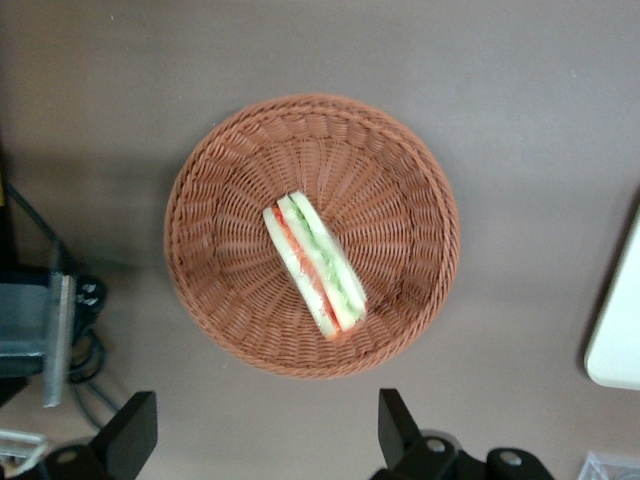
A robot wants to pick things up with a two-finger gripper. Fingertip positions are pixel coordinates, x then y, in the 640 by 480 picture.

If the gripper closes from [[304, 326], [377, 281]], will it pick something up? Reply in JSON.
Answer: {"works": true}

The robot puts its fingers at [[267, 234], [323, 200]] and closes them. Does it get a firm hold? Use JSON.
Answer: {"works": false, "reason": "slips"}

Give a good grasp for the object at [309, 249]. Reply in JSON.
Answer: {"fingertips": [[283, 286], [363, 263]]}

